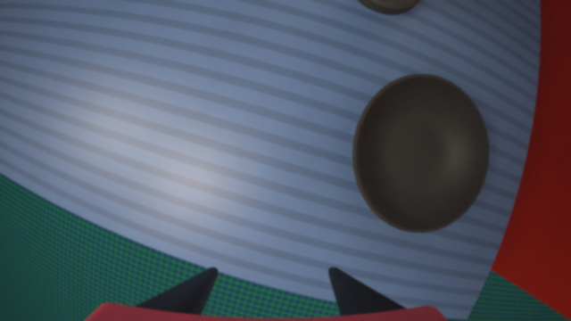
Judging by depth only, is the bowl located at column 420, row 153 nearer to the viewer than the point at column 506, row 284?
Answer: yes
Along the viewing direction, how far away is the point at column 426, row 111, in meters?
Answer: around 0.270 m
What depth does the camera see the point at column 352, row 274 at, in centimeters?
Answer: around 28.7 cm
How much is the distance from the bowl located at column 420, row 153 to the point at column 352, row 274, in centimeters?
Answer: around 14.1 cm
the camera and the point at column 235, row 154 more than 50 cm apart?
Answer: no
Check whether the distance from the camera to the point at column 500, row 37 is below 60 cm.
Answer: yes
